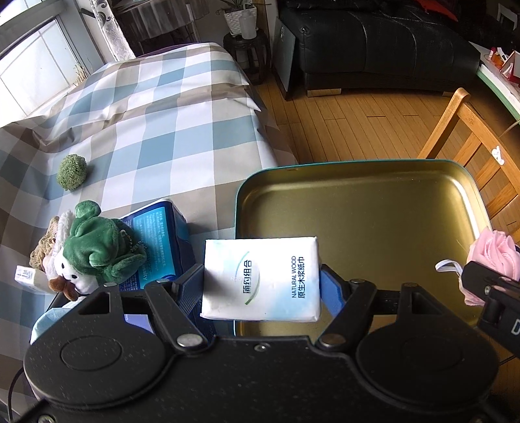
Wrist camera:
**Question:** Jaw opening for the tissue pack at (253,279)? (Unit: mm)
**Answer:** Roughly 62 millimeters

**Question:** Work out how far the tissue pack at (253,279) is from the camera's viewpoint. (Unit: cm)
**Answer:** Roughly 12.7 centimeters

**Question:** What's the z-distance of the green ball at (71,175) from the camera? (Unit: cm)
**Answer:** Roughly 30.1 centimeters

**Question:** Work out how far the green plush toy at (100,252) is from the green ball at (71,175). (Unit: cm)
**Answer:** Roughly 26.5 centimeters

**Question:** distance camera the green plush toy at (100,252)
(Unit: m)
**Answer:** Roughly 0.145 meters

